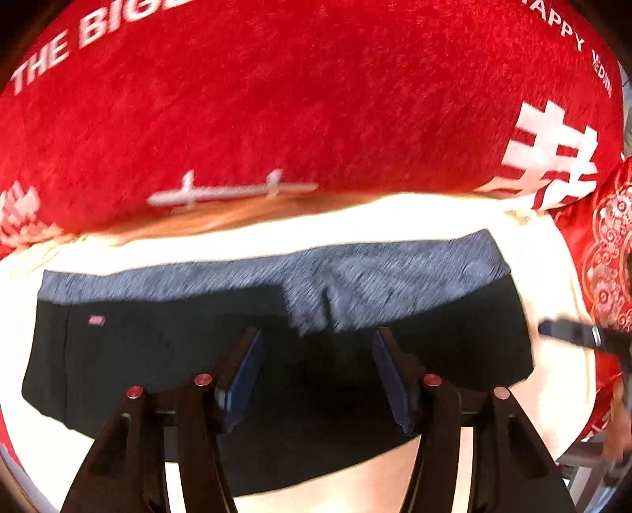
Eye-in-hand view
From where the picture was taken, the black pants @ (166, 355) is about 0.163m away.
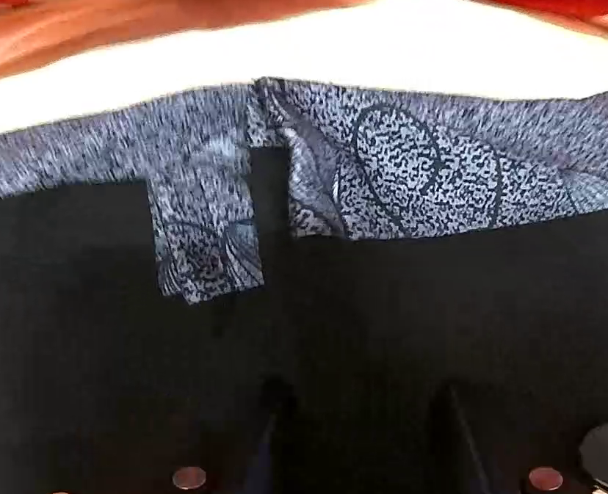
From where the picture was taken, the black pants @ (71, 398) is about 0.116m away.
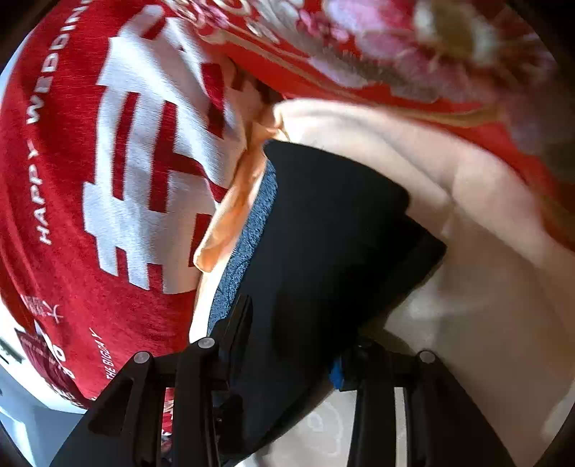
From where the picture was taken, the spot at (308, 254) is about 0.112m away.
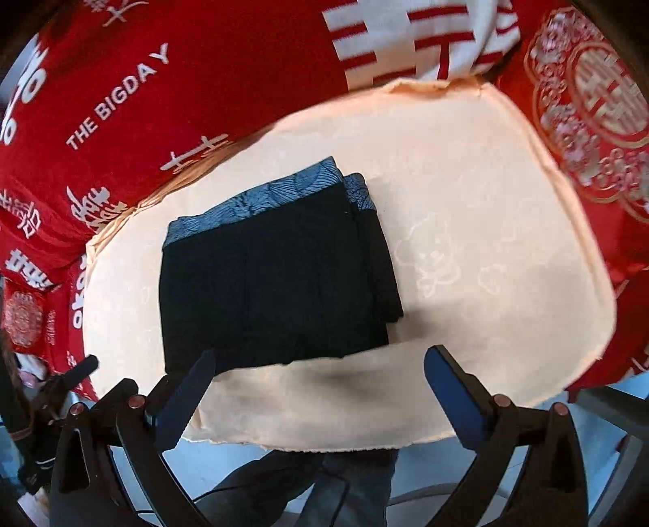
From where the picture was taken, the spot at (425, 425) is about 0.244m away.
